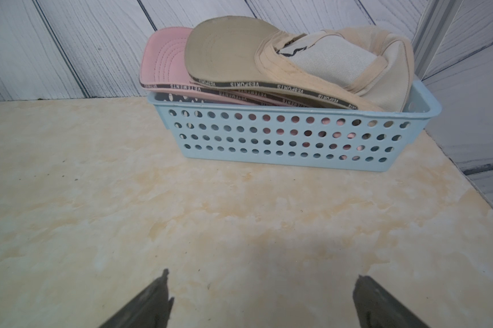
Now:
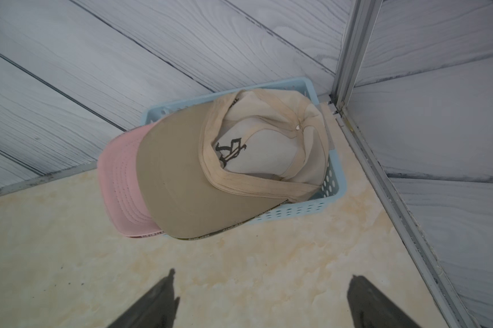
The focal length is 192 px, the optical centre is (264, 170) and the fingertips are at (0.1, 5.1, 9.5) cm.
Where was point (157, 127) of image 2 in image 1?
[219, 21]
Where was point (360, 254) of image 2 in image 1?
[442, 229]
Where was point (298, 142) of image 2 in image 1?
[377, 55]
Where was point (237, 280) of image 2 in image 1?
[259, 219]
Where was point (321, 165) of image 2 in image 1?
[401, 93]
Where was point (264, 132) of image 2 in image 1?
[335, 38]
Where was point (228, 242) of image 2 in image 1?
[255, 178]
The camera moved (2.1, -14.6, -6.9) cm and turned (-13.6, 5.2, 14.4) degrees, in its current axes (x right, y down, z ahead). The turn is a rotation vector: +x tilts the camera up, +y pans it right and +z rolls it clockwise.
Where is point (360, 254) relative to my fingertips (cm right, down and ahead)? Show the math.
In image 1: (442, 229)
Lens distortion: small
Without the rotation = (442, 229) rotated by (13.6, -5.2, -14.4) degrees = (412, 140)
Shift in y = 140 − 254 = -114 px
Pixels from centre = 140 − 170 = -30 px
Depth = (focal length × move down − pixels from centre × move ahead) ÷ shift = (192 × (-14.6) − (-30) × (-6.9)) ÷ (-114) = (-2803.2 − 207) ÷ (-114) = -3010.2 ÷ (-114) = 26.4 cm
Right of the camera ≈ 13.3 cm
Down from the camera ≈ 10.7 cm
From the fingertips = (right, down, depth) − fingertips = (13.3, 10.7, 26.4) − (0.1, 5.1, 9.5) = (13.2, 5.6, 16.9) cm
Between the fingers? no
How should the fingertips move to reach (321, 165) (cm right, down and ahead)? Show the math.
In image 1: (401, 93)
Lens distortion: small
Without the rotation = (401, 93) rotated by (13.6, -5.2, -14.4) degrees = (364, 6)
Shift in y = 6 − 165 = -159 px
Pixels from centre = 6 − 170 = -164 px
Depth = (focal length × move down − pixels from centre × move ahead) ÷ shift = (192 × (-14.6) − (-164) × (-6.9)) ÷ (-159) = (-2803.2 − 1131.6) ÷ (-159) = -3934.8 ÷ (-159) = 24.7 cm
Right of the camera ≈ 7.4 cm
Down from the camera ≈ -0.5 cm
From the fingertips = (right, down, depth) − fingertips = (7.4, -0.5, 24.7) − (0.1, 5.1, 9.5) = (7.3, -5.6, 15.2) cm
Between the fingers? no
